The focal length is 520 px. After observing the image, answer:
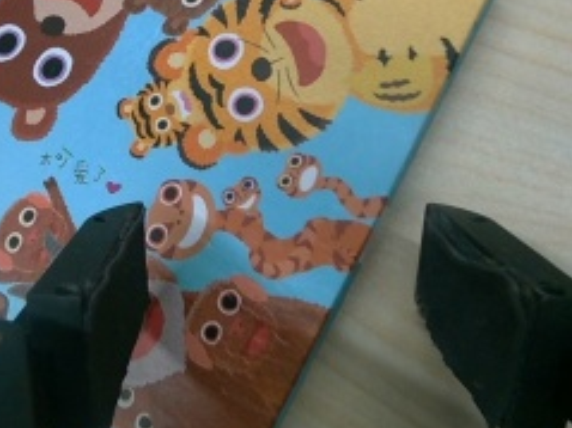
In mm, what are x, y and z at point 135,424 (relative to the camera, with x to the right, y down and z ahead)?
(-35, 48, 117)

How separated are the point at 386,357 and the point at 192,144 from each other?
69mm

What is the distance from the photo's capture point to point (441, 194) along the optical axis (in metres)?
0.119

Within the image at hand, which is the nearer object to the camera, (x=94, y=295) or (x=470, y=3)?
(x=94, y=295)

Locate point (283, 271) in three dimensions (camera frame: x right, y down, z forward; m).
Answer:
(-0.001, 0.013, 0.120)

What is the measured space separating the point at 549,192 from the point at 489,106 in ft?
0.076

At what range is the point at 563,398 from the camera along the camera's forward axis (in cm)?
7.1

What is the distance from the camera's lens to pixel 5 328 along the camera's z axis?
0.211ft

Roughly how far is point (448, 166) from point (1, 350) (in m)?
0.097

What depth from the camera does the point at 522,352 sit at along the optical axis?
0.225 feet

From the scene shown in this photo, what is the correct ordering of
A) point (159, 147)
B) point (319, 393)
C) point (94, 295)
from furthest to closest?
point (159, 147)
point (319, 393)
point (94, 295)

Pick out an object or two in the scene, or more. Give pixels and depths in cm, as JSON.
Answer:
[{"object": "cover", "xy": [29, 99], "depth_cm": 14.5}]

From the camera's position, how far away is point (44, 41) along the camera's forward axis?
0.150m

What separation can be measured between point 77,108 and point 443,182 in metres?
0.099

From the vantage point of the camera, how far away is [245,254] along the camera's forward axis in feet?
0.403

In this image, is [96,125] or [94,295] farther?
[96,125]

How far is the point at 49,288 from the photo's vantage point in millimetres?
67

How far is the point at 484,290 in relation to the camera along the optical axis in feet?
0.248
